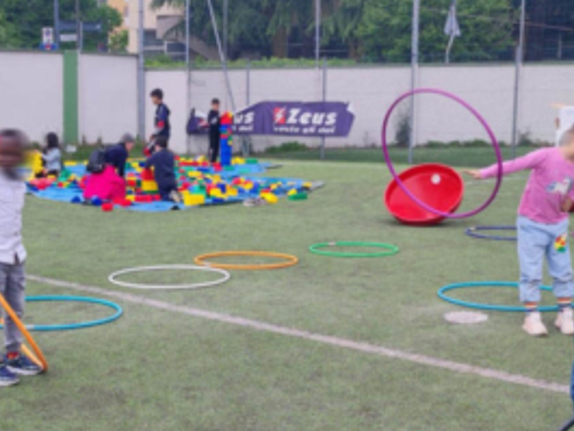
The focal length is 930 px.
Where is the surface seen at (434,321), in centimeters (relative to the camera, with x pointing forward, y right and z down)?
(691, 106, 78)

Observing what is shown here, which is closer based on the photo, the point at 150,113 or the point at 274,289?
the point at 274,289

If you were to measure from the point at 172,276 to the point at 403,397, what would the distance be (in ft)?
12.5

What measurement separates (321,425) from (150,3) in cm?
3508

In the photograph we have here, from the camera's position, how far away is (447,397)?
17.0ft

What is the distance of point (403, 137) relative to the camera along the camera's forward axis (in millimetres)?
26078

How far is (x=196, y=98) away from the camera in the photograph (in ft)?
87.6

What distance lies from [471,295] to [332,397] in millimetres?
3064

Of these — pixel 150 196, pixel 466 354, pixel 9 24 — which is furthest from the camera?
pixel 9 24

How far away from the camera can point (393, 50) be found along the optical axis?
26604mm

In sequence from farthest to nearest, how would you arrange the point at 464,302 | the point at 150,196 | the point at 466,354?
the point at 150,196 > the point at 464,302 > the point at 466,354

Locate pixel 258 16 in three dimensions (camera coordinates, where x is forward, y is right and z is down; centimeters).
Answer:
(2907, -91, -613)

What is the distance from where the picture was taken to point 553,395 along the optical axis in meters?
5.28

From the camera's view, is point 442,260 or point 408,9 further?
point 408,9

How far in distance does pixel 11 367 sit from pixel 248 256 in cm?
440

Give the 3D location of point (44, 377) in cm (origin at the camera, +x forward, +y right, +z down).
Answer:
(541, -144, 97)

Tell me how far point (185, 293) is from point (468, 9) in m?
20.3

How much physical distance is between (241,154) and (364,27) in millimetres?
5343

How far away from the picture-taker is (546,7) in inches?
1032

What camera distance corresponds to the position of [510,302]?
772cm

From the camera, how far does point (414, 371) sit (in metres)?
5.65

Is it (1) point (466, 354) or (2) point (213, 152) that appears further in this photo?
(2) point (213, 152)

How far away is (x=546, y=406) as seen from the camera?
16.7 ft
